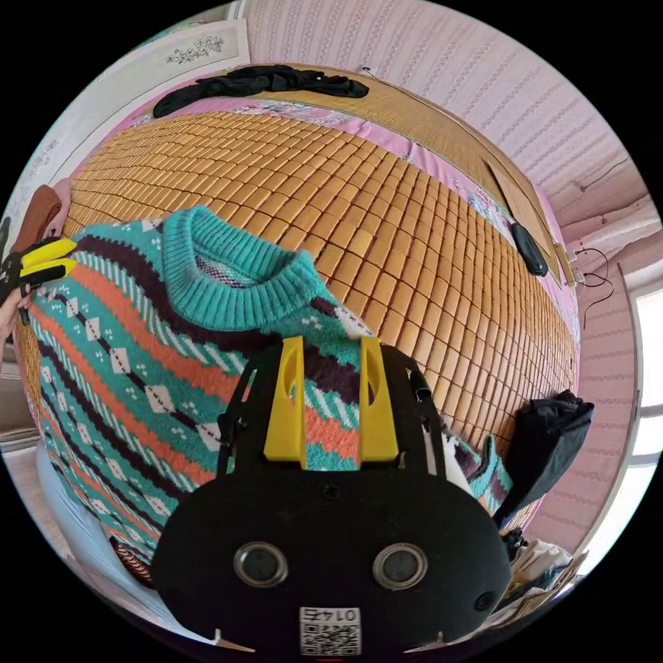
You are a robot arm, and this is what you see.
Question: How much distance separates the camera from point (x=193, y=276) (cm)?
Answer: Around 13.4 centimeters.

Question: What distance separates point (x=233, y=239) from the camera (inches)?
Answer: Around 5.8 inches.

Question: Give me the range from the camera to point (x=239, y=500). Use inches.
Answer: Around 1.5 inches.

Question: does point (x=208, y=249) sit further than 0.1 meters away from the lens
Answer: Yes.

